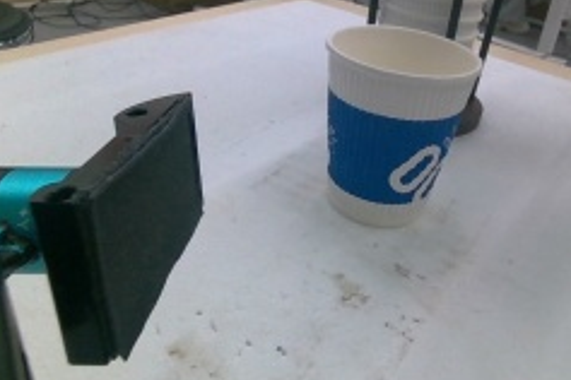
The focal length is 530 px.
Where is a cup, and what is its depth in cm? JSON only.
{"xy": [377, 143], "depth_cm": 25.3}
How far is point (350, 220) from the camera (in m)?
0.285
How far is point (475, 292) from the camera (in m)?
0.249
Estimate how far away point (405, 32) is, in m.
0.299
